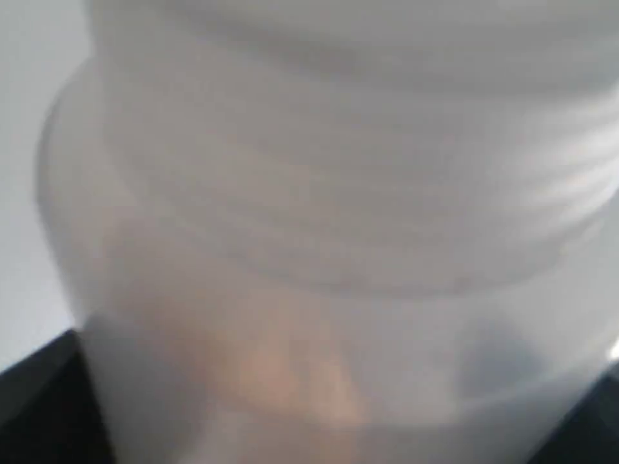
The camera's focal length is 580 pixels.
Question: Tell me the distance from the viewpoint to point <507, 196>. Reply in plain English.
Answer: The picture puts point <507, 196> at a depth of 31 centimetres.

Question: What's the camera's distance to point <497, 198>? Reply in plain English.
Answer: The range from the camera to point <497, 198> is 31 centimetres.

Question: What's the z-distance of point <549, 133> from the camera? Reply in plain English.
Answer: In this image, the depth of point <549, 133> is roughly 32 centimetres.

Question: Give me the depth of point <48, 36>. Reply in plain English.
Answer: Along the camera's viewing axis, point <48, 36> is 30 centimetres out.

